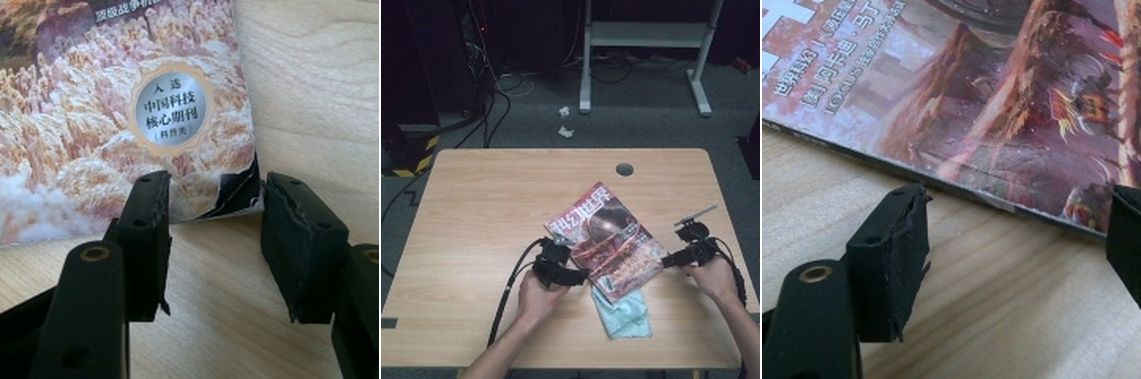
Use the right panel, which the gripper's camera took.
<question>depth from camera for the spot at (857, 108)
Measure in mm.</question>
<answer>124 millimeters</answer>
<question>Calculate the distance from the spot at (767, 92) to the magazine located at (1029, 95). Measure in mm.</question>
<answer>95 millimeters</answer>
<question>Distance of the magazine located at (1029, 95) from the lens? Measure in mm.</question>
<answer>127 millimeters</answer>
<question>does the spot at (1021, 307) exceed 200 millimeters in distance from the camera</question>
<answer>nope</answer>
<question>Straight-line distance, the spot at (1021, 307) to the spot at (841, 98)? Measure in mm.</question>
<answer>96 millimeters</answer>
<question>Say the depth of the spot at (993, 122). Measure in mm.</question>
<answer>122 millimeters</answer>
